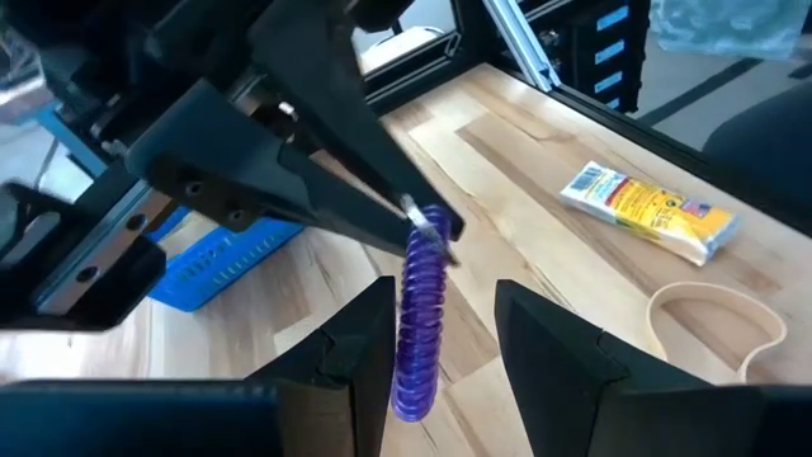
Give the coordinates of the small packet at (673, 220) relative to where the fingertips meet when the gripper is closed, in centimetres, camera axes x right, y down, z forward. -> (14.7, -2.6, 13.2)
